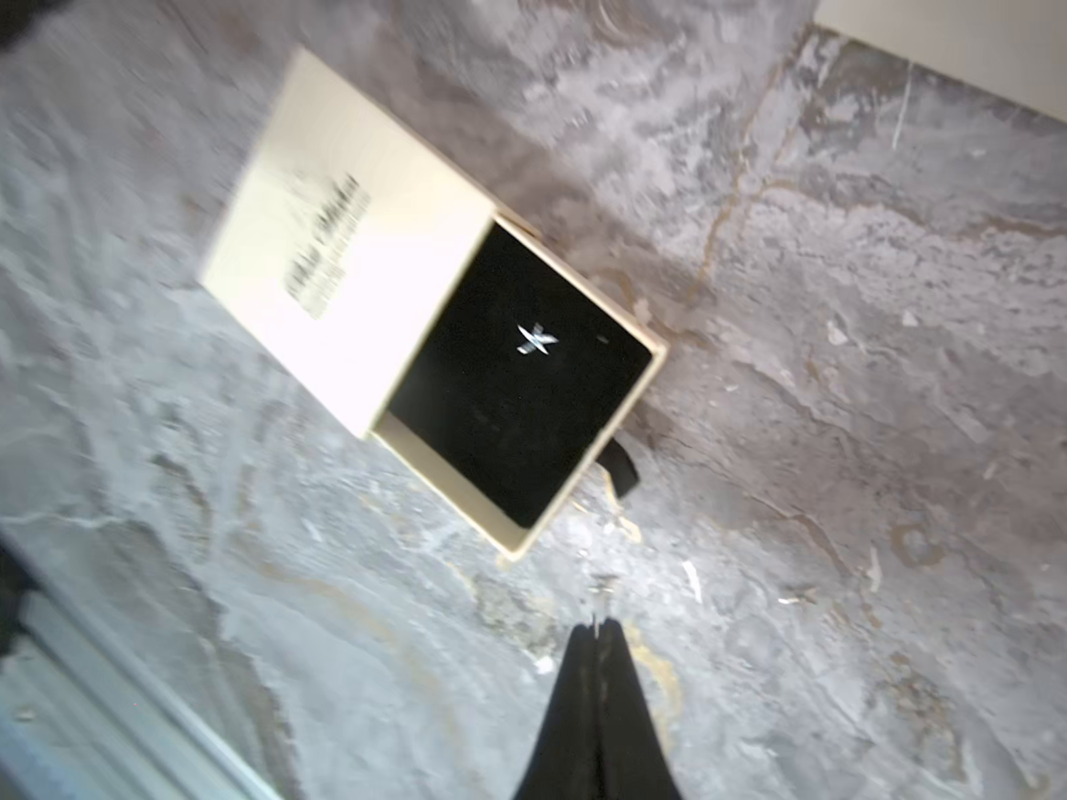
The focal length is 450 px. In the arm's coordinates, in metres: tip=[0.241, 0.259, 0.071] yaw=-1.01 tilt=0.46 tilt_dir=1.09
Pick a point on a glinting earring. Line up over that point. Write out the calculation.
Glinting earring: at (603, 584)
Going straight down, the gripper lands at: (645, 539)
Gap right in the image ~ -0.015 m
Gap up in the image ~ -0.017 m
Image right, in the arm's axes = (cos(yaw), sin(yaw)) = (cos(-1.01), sin(-1.01)) = (0.532, -0.847)
Image up, in the arm's axes = (-sin(yaw), cos(yaw)) = (0.847, 0.532)
Move = gap right * image right + gap up * image up = -0.015 * (0.532, -0.847) + (-0.017) * (0.847, 0.532) = (-0.022, 0.004) m
Target = tip + move = (0.241, 0.259) + (-0.022, 0.004) = (0.219, 0.263) m
Length of the move = sqrt((-0.022)**2 + 0.004**2) = 0.022 m
Already lined up (within 0.02 m)? 0.022 >= 0.02, so no
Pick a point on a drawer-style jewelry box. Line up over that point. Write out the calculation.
Drawer-style jewelry box: at (352, 229)
Going straight down, the gripper lands at: (645, 539)
Gap right in the image ~ -0.083 m
Gap up in the image ~ 0.093 m
Image right, in the arm's axes = (cos(yaw), sin(yaw)) = (cos(-1.01), sin(-1.01)) = (0.532, -0.847)
Image up, in the arm's axes = (-sin(yaw), cos(yaw)) = (0.847, 0.532)
Move = gap right * image right + gap up * image up = -0.083 * (0.532, -0.847) + 0.093 * (0.847, 0.532) = (0.035, 0.120) m
Target = tip + move = (0.241, 0.259) + (0.035, 0.120) = (0.276, 0.379) m
Length of the move = sqrt(0.035**2 + 0.120**2) = 0.125 m
Already lined up (within 0.02 m)? 0.125 >= 0.02, so no
